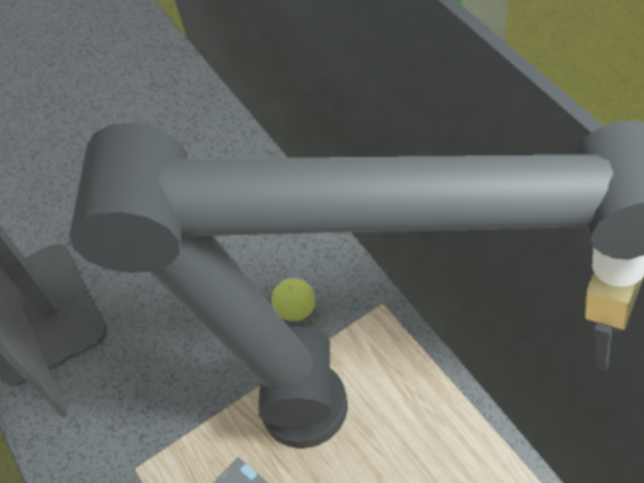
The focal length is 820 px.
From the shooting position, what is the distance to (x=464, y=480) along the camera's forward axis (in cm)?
110.9

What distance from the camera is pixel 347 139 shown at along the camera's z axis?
1.886 meters

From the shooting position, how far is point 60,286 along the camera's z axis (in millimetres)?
1366

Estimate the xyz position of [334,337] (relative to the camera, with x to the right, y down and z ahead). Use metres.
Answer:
(0.020, 0.148, 1.263)

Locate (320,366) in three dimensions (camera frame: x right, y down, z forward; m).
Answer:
(-0.001, 0.166, 1.090)

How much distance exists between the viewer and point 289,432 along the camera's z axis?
114.5 cm

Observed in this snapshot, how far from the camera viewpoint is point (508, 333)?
1.623 m

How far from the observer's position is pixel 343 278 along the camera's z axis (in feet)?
4.346

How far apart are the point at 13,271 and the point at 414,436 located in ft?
2.044

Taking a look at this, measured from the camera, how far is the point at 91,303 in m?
1.340

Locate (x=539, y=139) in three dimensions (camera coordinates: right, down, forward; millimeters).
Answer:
(311, -146, 1156)

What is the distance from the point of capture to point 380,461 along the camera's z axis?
3.742 feet

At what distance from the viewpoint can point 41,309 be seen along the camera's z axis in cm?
131.0
